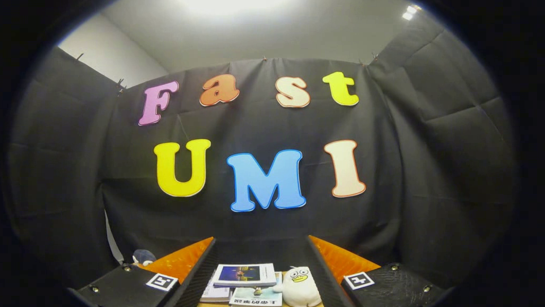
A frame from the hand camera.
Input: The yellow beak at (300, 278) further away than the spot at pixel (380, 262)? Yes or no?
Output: no
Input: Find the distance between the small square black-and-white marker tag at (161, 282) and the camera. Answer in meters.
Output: 0.052 meters
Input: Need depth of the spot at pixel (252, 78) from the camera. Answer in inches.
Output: 38.5 inches
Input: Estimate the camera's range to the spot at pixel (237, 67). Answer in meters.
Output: 1.018 meters
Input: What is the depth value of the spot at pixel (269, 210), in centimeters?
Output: 76.8 centimeters
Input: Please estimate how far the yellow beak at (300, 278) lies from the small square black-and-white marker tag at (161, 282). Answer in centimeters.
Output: 52.5 centimeters
